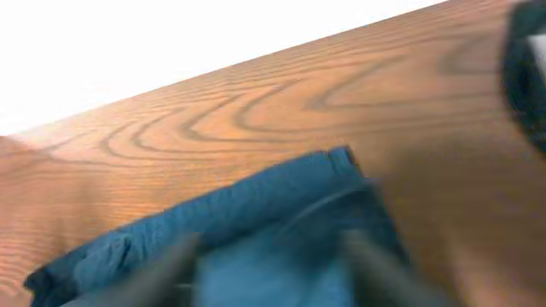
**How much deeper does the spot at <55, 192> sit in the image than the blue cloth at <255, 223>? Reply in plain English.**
0.215 metres.

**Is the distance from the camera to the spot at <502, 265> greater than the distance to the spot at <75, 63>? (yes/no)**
No

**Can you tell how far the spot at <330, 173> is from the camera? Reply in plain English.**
The depth is 0.265 metres.

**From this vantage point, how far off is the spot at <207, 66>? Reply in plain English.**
I'd say 0.421 metres.

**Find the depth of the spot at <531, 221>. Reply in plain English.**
That's 0.186 metres.

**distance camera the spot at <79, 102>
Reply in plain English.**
0.561 metres, roughly.

